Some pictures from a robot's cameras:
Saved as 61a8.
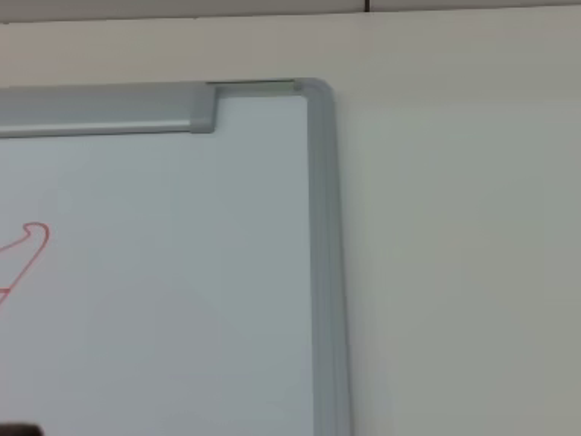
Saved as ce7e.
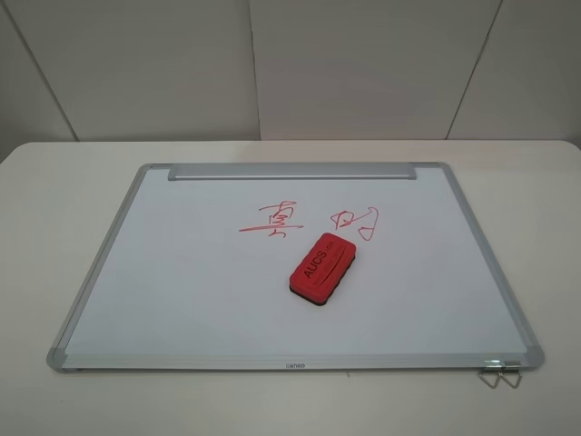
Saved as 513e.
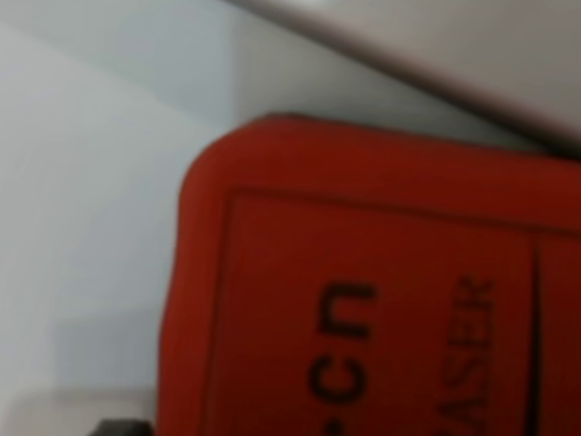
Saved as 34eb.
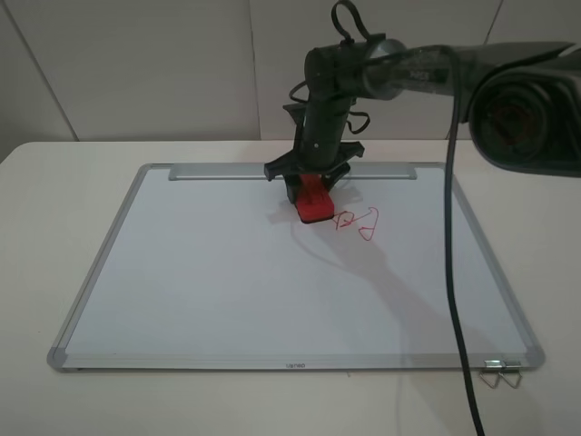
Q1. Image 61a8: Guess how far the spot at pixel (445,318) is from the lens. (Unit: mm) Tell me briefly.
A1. The spot at pixel (445,318) sits about 467 mm away.

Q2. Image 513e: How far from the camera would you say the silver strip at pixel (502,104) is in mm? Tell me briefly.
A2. I'd say 117 mm.

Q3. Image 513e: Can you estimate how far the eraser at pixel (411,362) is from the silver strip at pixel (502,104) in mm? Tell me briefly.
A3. approx 37 mm

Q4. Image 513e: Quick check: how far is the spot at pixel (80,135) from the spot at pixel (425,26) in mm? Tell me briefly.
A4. 47 mm

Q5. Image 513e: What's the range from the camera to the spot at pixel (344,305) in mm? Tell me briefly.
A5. Around 100 mm.

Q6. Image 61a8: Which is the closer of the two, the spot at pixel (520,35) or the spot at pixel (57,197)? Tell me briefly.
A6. Closer: the spot at pixel (57,197)

